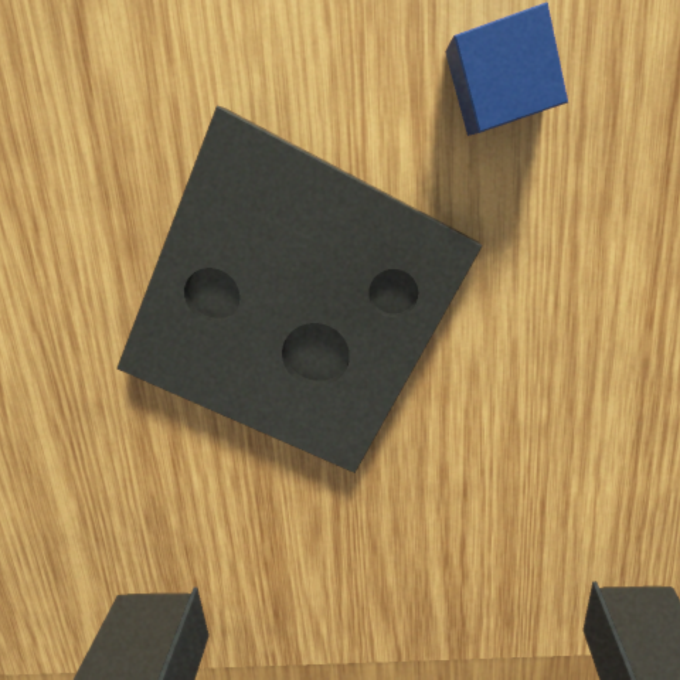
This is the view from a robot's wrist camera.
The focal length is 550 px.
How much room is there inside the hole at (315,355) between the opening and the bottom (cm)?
0.6
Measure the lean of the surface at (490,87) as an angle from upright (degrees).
90
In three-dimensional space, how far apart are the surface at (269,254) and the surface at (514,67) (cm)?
9.7
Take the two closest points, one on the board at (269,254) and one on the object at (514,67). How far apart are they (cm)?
2.9
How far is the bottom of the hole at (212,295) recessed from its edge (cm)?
0.5
